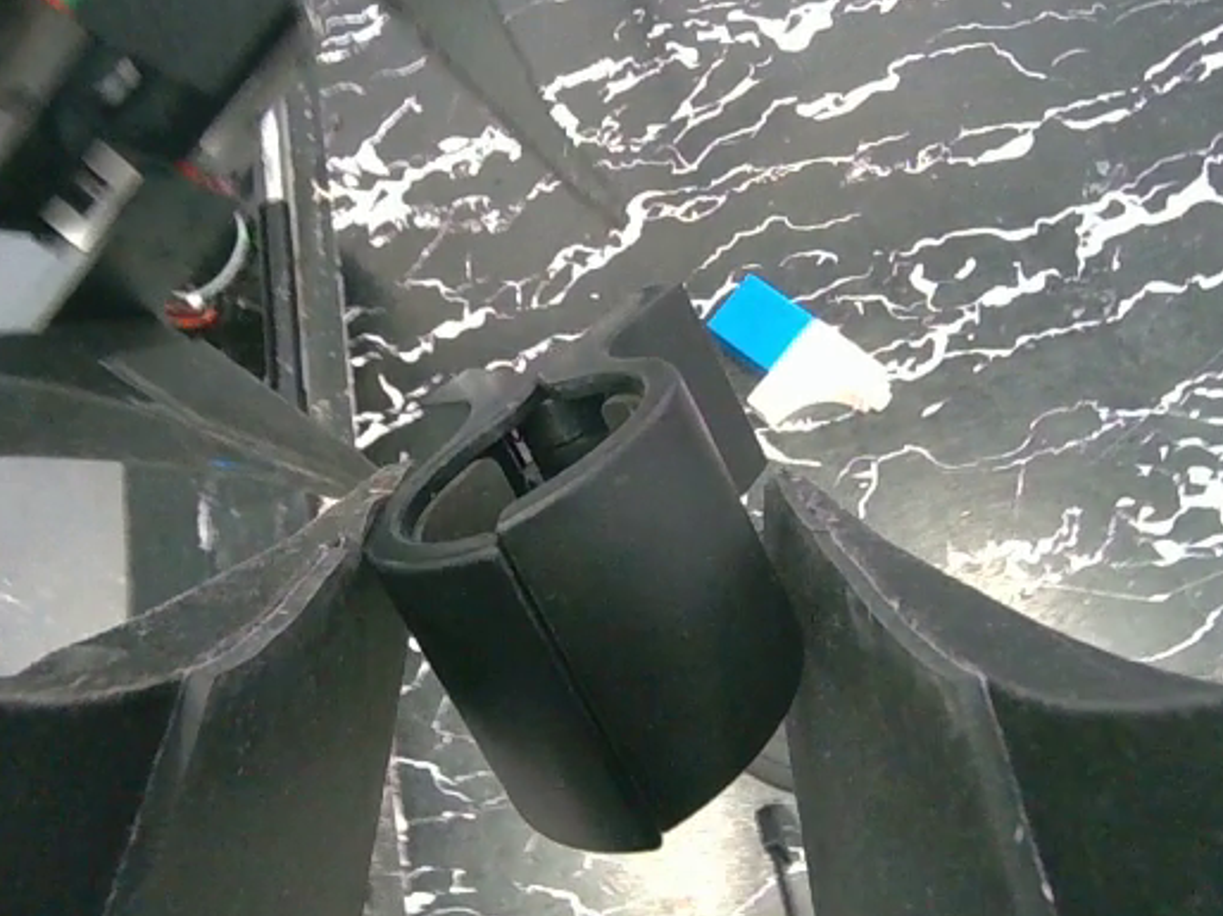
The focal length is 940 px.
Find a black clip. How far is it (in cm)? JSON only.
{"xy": [572, 565], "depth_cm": 10.4}
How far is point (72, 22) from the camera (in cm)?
15.2
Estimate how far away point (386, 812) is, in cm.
44.2
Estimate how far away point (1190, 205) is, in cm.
41.2
